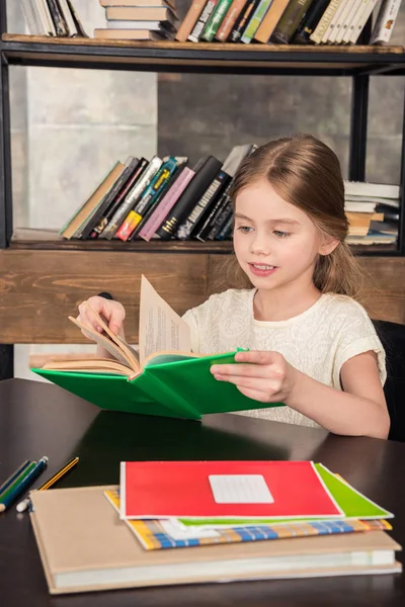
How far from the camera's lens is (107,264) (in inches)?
100

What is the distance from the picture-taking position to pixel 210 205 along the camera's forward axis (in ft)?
8.81

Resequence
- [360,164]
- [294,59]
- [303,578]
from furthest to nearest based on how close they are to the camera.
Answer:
1. [360,164]
2. [294,59]
3. [303,578]

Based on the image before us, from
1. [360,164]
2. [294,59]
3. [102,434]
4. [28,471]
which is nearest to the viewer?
[28,471]

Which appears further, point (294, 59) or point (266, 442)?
point (294, 59)

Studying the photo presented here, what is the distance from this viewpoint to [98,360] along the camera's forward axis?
1.18 metres

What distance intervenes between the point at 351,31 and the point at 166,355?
5.87 ft

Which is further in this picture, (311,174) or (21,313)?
(21,313)

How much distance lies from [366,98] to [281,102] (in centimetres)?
93

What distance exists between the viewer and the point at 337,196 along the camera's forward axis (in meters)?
1.63

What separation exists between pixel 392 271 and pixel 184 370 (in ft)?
5.47

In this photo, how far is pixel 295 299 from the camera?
5.42ft

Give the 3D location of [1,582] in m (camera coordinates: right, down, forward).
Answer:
(-0.18, 0.25, 0.73)

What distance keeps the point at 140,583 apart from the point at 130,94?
3.33 metres

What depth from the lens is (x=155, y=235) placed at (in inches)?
106

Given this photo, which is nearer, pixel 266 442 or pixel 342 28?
pixel 266 442

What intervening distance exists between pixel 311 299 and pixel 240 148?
48.1 inches

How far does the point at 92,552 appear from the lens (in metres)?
0.72

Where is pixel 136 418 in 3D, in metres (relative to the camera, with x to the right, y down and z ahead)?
(-0.11, 0.18, 1.29)

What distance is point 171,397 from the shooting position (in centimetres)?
119

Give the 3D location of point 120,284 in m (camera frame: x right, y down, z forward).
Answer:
(-0.26, -0.06, 2.56)

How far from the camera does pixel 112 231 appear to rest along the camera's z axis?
2.66 metres

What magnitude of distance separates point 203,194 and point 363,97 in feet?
2.50
